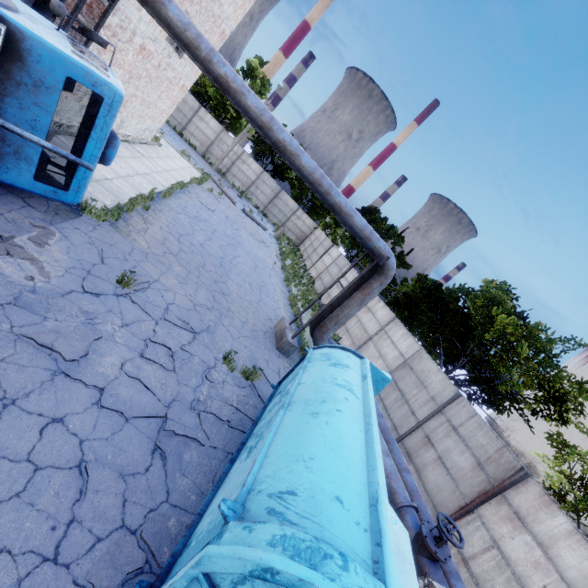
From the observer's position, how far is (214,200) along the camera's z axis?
68.8ft

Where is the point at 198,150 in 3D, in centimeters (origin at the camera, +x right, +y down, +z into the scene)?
(-1031, -1559, 3188)

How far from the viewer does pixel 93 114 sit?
7.28 metres

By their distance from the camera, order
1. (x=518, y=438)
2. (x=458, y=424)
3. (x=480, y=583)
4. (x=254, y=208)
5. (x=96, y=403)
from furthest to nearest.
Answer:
(x=518, y=438)
(x=254, y=208)
(x=458, y=424)
(x=480, y=583)
(x=96, y=403)

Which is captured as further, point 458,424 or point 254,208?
point 254,208

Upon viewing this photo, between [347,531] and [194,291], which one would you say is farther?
[194,291]

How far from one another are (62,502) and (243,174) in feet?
112

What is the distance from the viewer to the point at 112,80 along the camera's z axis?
5.85 meters

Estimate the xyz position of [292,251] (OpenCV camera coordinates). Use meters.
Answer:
(-0.14, -4.45, 30.59)

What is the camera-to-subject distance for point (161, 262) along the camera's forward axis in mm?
9109

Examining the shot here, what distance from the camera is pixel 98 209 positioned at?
7926 mm

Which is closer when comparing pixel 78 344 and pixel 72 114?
pixel 78 344

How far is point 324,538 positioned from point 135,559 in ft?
8.64

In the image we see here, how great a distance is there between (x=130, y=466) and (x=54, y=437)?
1.07 metres

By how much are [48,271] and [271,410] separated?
5.05m

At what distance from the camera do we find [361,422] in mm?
4520

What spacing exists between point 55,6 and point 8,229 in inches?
221

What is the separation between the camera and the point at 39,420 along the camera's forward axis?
12.6 ft

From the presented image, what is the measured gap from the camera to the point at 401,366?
43.8 ft

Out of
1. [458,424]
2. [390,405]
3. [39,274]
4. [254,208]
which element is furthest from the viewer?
[254,208]

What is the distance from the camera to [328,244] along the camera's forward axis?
97.7ft

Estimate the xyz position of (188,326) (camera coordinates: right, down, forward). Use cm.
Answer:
(-279, 86, 779)

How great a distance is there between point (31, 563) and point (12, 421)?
1.57m
